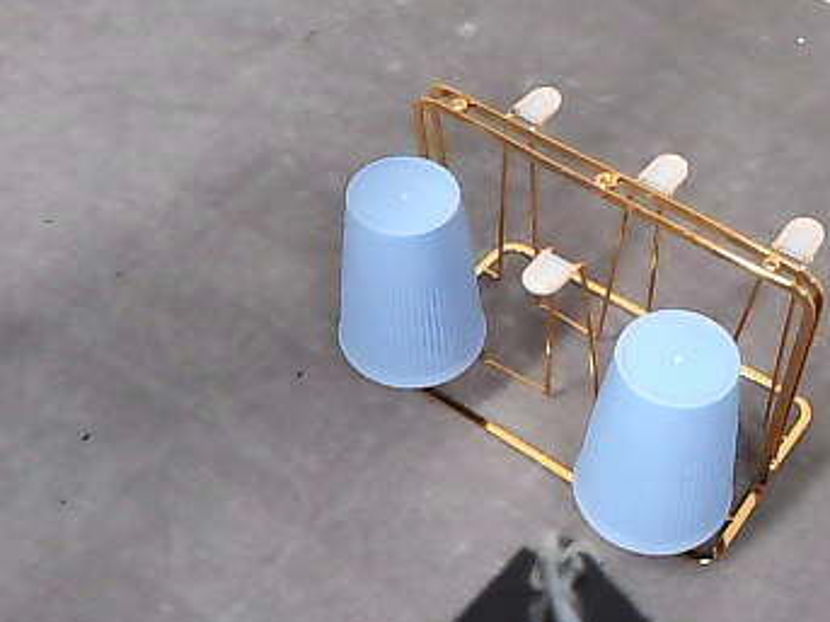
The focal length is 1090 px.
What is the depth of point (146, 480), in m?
0.603
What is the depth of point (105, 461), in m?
0.608
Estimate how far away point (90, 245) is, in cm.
70.2
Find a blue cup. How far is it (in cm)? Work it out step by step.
Location: (410, 327)
Edges: (412, 158), (412, 386)
Span in pixels = 386 - 158 = 228 px
True span ≈ 12.2 cm
Depth = focal length * true span / span in pixels = 1090 * 12.2 / 228 = 58.3 cm
